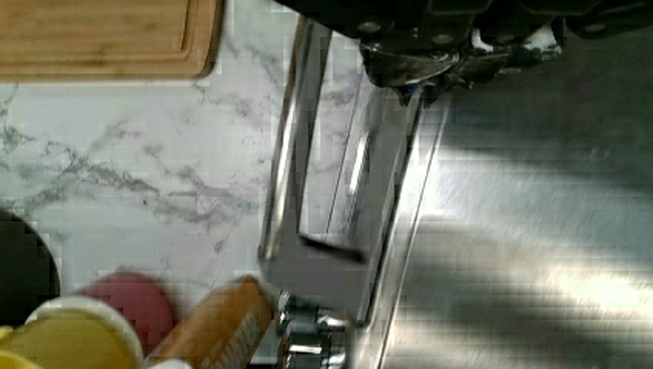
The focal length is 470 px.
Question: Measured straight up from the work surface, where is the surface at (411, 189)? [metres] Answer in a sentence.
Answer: It's 0.21 m up.

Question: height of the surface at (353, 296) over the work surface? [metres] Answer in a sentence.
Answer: It's 0.20 m up.

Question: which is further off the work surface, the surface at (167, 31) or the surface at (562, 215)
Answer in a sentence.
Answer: The surface at (562, 215) is higher.

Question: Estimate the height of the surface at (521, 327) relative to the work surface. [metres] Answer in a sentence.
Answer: It's 0.21 m up.

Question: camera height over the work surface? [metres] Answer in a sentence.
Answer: It's 0.44 m up.

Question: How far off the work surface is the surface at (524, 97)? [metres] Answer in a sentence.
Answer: Its height is 0.21 m.

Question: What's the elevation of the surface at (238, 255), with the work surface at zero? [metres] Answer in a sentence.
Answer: Its height is 0.00 m.

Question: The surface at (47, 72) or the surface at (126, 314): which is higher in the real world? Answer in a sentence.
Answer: The surface at (126, 314) is higher.

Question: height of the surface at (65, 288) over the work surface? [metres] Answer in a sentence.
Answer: Its height is 0.00 m.

